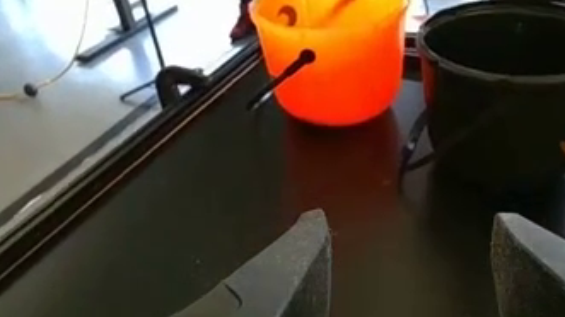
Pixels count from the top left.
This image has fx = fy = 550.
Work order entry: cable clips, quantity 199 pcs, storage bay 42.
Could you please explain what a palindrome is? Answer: A palindrome is a word or phrase that reads the same forwards and backwards, such as "level".
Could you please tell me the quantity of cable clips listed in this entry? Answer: 199 pcs
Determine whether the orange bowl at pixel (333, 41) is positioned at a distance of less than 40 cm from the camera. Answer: no
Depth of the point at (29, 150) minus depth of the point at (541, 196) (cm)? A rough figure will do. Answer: 189 cm
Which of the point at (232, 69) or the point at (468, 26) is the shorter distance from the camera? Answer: the point at (468, 26)
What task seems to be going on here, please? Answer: Possibly a robot handling buckets
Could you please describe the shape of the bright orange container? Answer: It is a rounded bucket shape that narrows towards its base.
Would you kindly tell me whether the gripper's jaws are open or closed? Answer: Open
